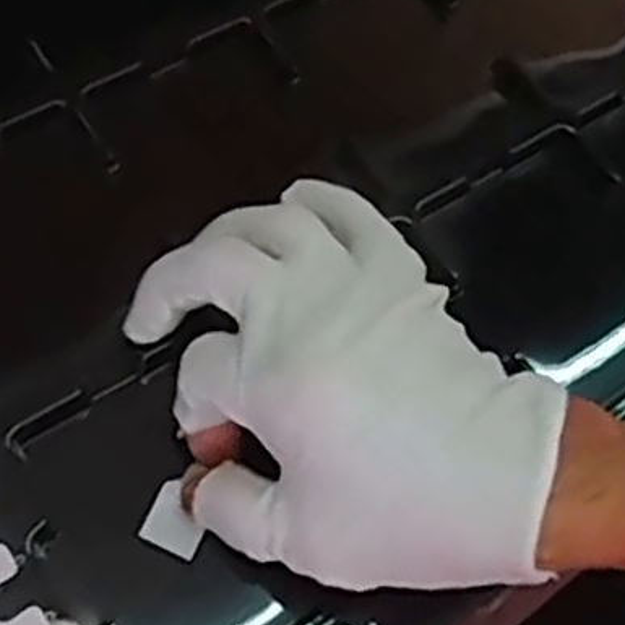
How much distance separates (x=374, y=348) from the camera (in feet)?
1.007

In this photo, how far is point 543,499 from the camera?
288 mm

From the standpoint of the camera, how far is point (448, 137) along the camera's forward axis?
1.358 feet

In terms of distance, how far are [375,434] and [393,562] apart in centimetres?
3.8

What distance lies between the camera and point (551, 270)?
43.6 centimetres

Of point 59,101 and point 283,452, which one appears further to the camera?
point 59,101

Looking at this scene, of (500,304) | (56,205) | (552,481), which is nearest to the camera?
(552,481)

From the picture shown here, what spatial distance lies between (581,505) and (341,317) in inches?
3.29

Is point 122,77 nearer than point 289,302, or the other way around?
point 289,302

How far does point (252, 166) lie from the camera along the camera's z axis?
1.288ft

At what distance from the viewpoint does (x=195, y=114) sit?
396mm

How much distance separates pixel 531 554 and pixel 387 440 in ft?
0.161

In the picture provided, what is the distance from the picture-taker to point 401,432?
0.953 ft

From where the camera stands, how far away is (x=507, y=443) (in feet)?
0.975

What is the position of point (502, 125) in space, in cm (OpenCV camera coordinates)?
(7.5, -7.4, 41.2)

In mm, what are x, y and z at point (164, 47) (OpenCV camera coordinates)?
(-59, -105, 408)

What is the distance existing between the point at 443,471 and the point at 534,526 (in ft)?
0.091

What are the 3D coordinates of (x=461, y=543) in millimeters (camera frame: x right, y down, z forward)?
(40, 62, 293)

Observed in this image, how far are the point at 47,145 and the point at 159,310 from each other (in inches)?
3.43

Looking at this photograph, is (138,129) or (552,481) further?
(138,129)

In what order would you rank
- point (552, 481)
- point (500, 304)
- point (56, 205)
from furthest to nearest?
point (500, 304) → point (56, 205) → point (552, 481)

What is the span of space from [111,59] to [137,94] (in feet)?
0.064

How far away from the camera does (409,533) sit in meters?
0.296
